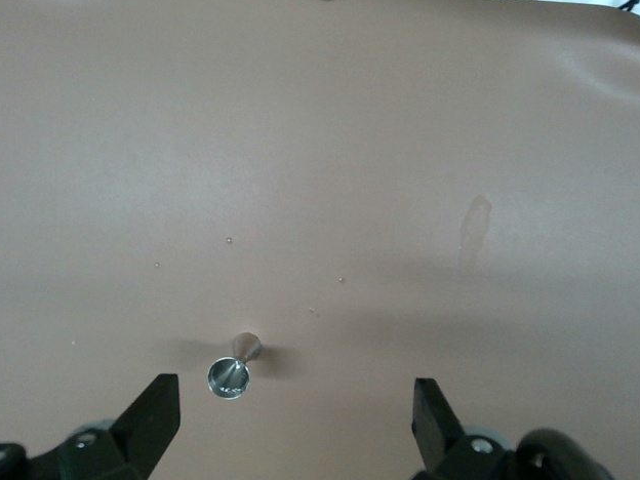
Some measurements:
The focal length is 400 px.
Input: Let me know the depth of the jigger at (x=234, y=368). Report lengths in centimeters.
Output: Roughly 46 cm.
Input: What's the distance to the point at (x=296, y=174) from the camera position in centimeters?
Output: Roughly 55 cm.
Input: If I'm looking through this camera, how far away is the point at (x=237, y=400) in centimeters?
Output: Roughly 57 cm.
Input: The point at (x=439, y=393) — depth in centimeters?
Output: Roughly 22 cm.
